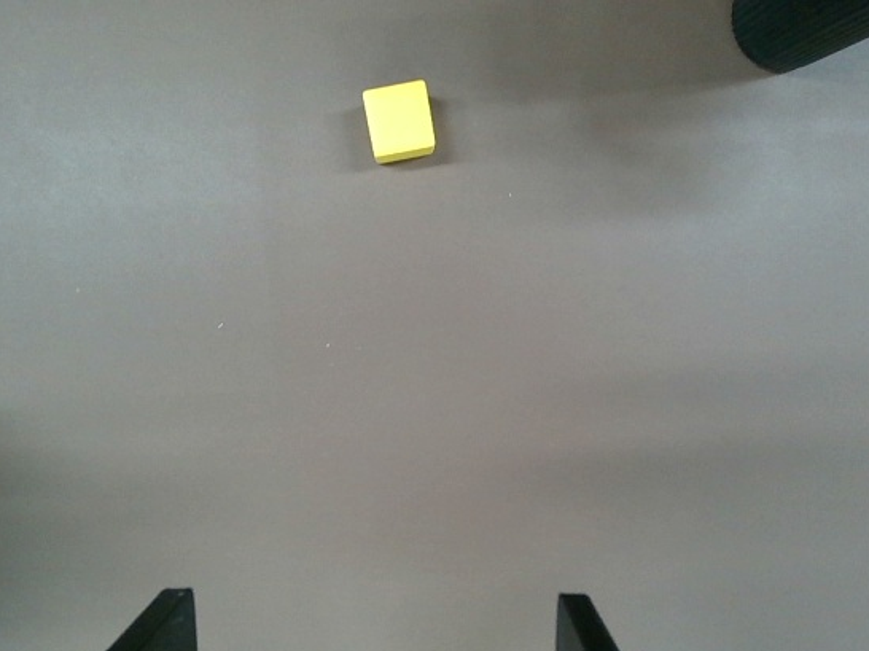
(1) If this photo were flipped horizontally, which side of the black cylinder at [785, 35] would the yellow block at [398, 115] appear on, right or left?
Solution: Right.
(2) To find the yellow block at [398, 115] in the image after spotting the black cylinder at [785, 35], should I look left or right?
Solution: Left.
